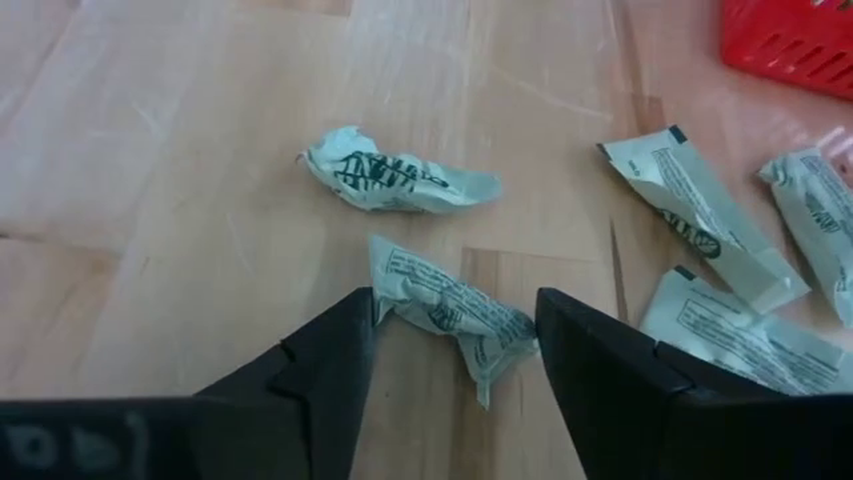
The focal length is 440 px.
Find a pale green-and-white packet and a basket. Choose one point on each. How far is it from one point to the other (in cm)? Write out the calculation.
Pale green-and-white packet: at (383, 182), depth ~ 11.7 cm
Basket: at (787, 35), depth ~ 13.7 cm
Difference in the image plane ~ 13.6 cm
Depth difference = 13.7 - 11.7 = 2.0 cm
Distance = sqrt(difference in the image plane**2 + depth difference**2) = sqrt(13.6**2 + 2.0**2) = 13.7 cm
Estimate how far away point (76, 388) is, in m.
0.097
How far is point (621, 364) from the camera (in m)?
0.069
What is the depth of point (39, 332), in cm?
10.1
